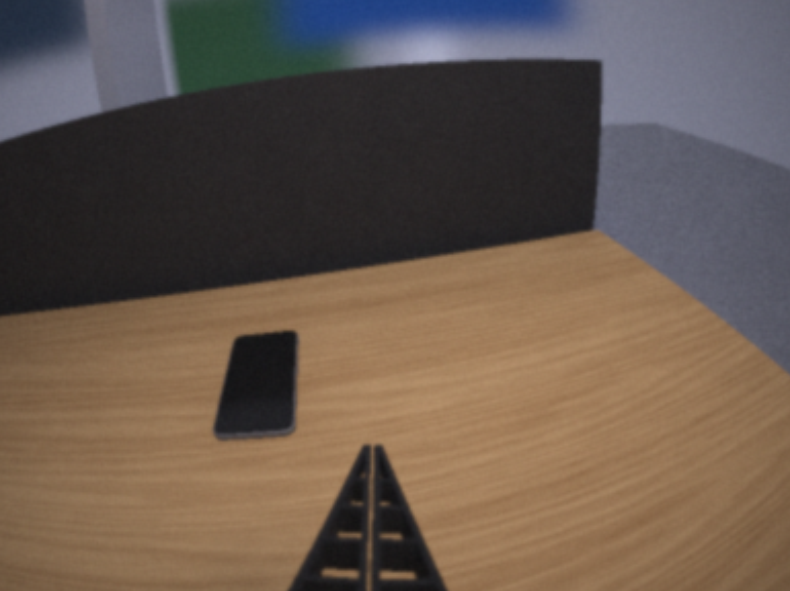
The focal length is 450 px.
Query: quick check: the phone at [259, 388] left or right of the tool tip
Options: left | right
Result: left
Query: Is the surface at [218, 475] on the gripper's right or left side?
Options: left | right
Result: left
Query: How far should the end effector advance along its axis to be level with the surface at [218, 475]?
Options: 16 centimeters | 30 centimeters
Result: 16 centimeters
